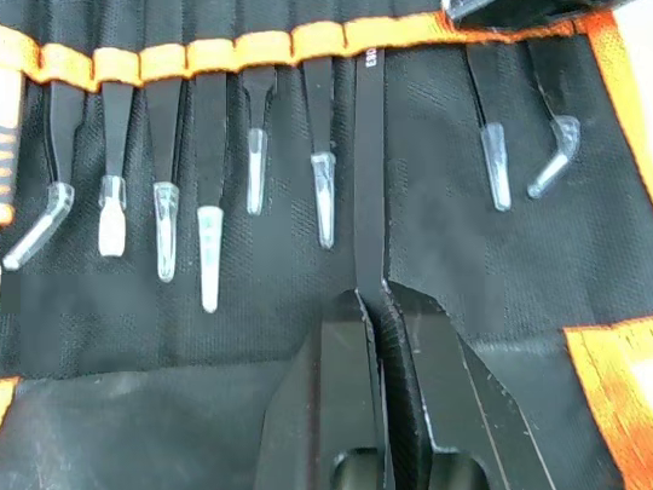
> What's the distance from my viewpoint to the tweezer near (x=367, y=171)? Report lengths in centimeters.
Around 13 centimeters.
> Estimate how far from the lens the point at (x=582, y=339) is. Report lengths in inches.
Around 4 inches.
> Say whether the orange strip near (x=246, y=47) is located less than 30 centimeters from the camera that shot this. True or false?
True.
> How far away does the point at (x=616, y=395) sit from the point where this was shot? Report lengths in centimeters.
Around 11 centimeters.
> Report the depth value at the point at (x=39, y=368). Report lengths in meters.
Around 0.12 meters.
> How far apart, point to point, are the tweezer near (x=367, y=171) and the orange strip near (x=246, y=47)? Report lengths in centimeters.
Around 5 centimeters.
